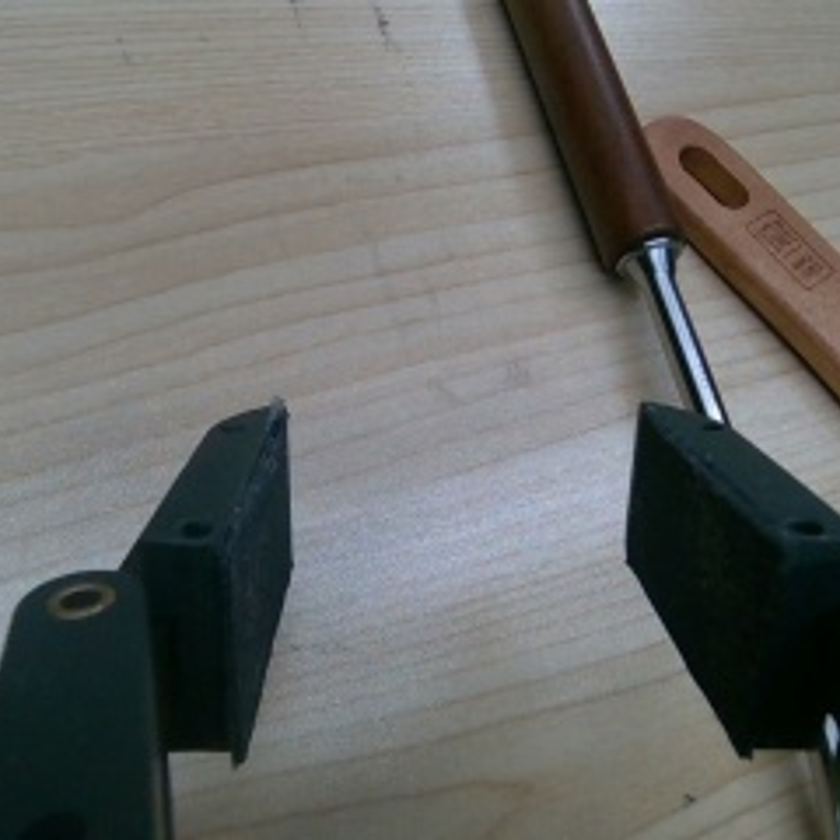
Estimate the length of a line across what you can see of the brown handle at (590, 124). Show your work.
Actual size: about 1.7 cm
Opposite edges: (557, 137), (633, 109)
Size in the image = sqrt((633 - 557)^2 + (137 - 109)^2) = 81 px
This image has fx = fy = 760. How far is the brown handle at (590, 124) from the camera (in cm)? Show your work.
Depth = focal length * actual size / size in the image = 760 * 1.7 / 81 = 16.0 cm
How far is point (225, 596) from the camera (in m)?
0.07
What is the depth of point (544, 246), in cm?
17.0
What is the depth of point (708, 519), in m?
0.08
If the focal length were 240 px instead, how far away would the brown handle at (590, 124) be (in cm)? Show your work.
Depth = focal length * actual size / size in the image = 240 * 1.7 / 81 = 5.0 cm
